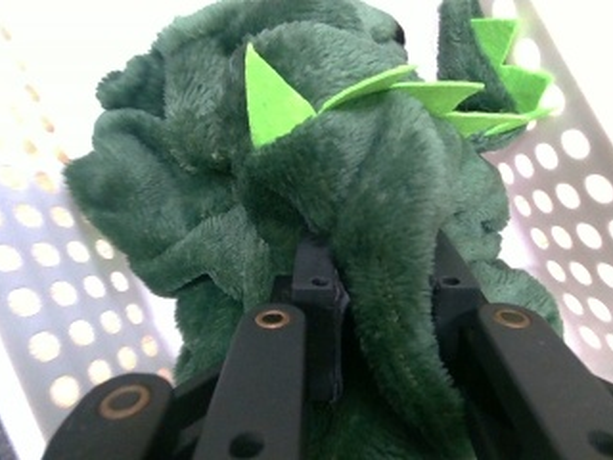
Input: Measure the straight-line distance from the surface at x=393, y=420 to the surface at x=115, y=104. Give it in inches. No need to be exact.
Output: about 5 inches
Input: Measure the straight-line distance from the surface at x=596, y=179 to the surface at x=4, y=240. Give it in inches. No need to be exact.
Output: about 7 inches
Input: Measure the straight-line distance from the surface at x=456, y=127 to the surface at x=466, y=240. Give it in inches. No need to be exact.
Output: about 1 inch
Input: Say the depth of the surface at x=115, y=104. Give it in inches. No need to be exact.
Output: about 5 inches
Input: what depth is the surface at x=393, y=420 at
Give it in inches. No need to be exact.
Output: about 3 inches
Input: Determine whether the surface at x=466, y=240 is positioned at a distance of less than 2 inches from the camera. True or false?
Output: false
